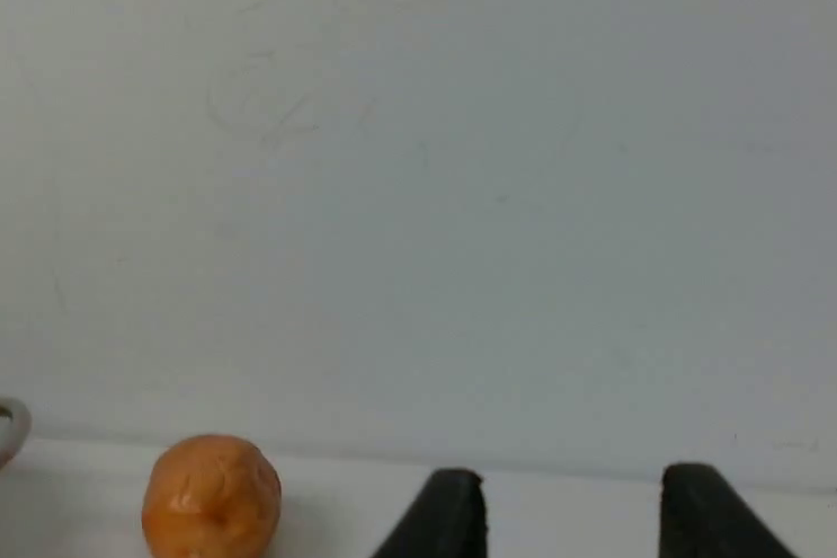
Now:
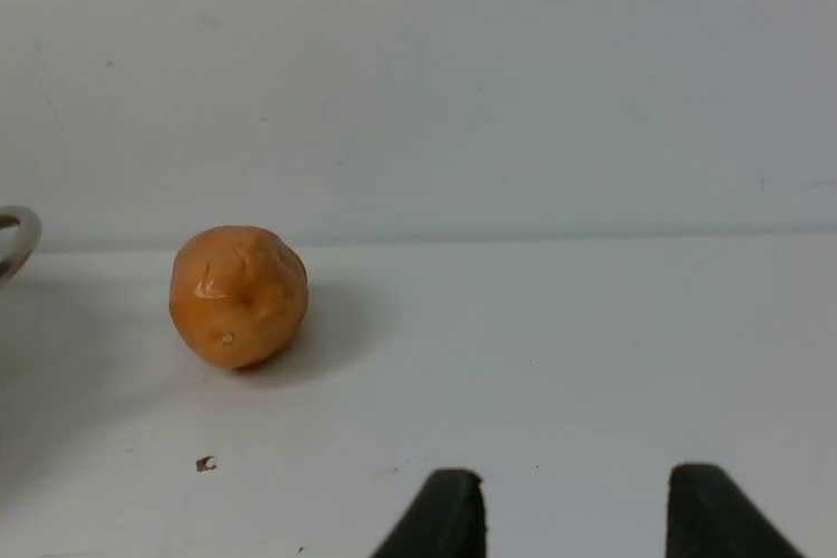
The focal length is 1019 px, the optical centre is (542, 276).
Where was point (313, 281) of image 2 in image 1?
[286, 496]
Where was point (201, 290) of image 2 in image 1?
[176, 503]
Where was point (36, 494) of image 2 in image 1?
out of view
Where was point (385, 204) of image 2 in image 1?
[367, 422]
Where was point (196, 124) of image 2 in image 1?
[195, 328]
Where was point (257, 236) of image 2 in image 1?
[240, 450]
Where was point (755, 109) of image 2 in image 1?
[733, 370]
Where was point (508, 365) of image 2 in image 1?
out of view
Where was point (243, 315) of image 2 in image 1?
[214, 532]
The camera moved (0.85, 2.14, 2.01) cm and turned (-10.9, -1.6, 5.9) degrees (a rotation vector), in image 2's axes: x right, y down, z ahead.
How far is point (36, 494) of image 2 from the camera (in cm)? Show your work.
Same point in image 1: out of view, so can't triangulate
Estimated depth: about 40.7 cm
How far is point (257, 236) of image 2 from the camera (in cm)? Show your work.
Same point in image 1: (240, 450)
Lens distortion: small
Without the rotation = (240, 450) rotated by (10.9, 1.6, -5.9) degrees = (285, 282)
Disparity in y = 282 - 236 = 46 px
Pixels from centre = 282 - 276 = 6 px
Depth = (focal length * move down - pixels from centre * move ahead) / disparity = (1019 * 2.14 - 6 * 2.01) / 46 = (2180.66 - 12.06) / 46 = 2168.6 / 46 = 47.1 cm
